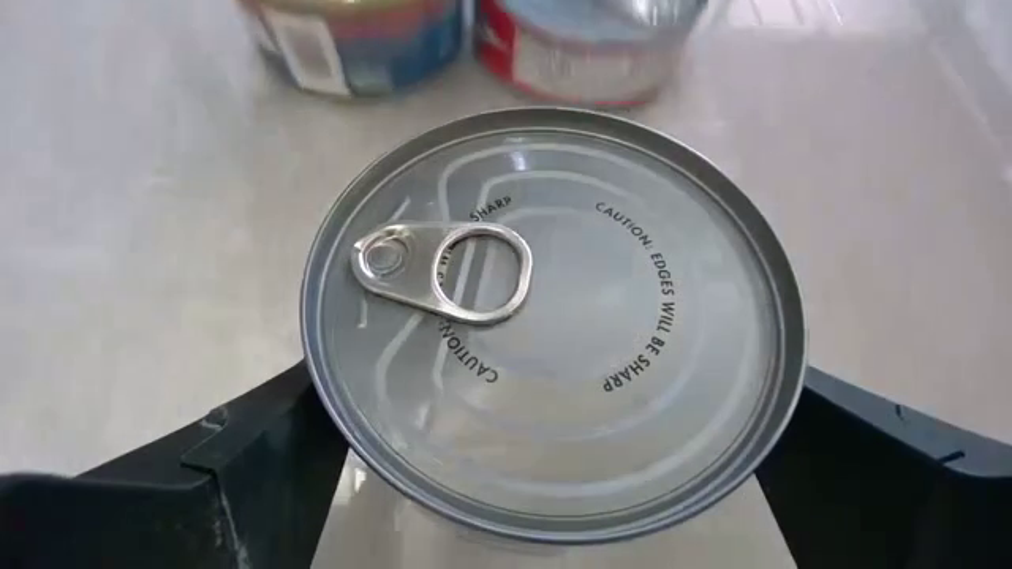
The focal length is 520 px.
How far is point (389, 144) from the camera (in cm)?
18.1
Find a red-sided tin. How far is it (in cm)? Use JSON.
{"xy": [577, 54], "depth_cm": 16.5}
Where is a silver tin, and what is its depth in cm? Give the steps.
Position in the image: (566, 424)
Edges: (302, 325), (804, 325)
Span in the image = 804 - 302 = 502 px
Actual span ~ 8.3 cm
Distance = focal length * actual span / span in the image = 520 * 8.3 / 502 = 8.6 cm
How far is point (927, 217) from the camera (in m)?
0.19
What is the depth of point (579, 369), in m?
0.08
